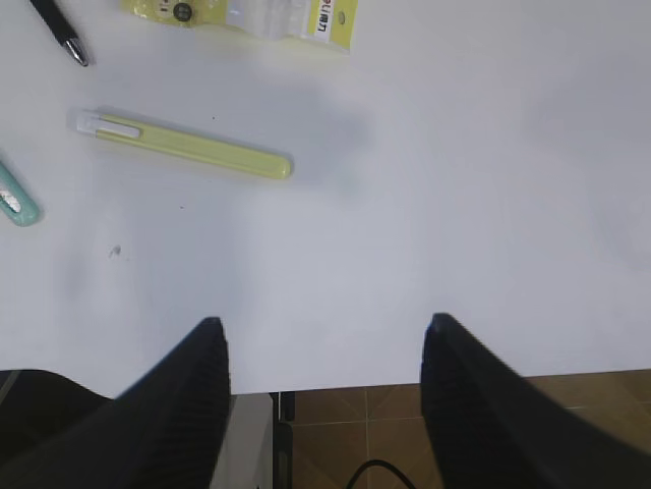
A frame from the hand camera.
The white tabletop at 488,183 closer than 10 cm to the lens? No.
Estimate depth: the spot at 388,203. [centimeters] Round it. ~32 cm.
What distance is the spot at 189,64 from the camera at? [centimeters] Round it. ~31 cm.
What's the depth of the spot at 168,436 in this frame? [centimeters] Round it. ~8 cm.
Give me the range from the camera to the spot at 9,155. [centimeters] Round it. ~31 cm.
